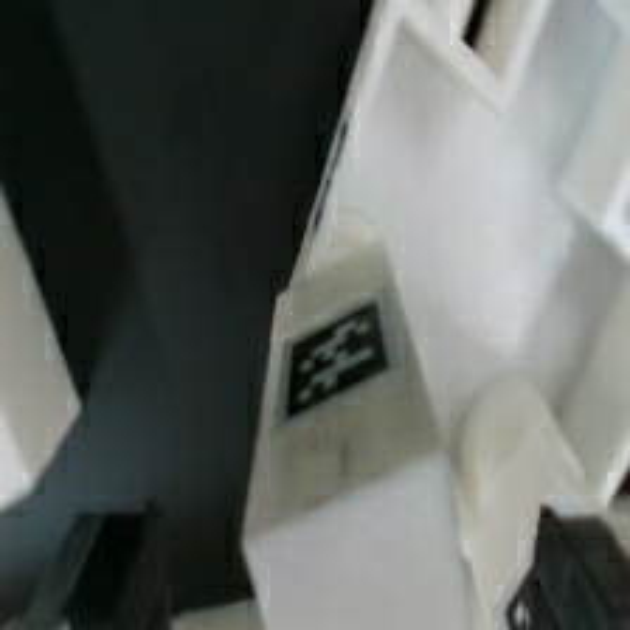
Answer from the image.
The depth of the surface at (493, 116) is 14 centimetres.
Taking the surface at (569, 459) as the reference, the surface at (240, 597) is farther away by 4 centimetres.
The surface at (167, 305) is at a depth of 15 centimetres.
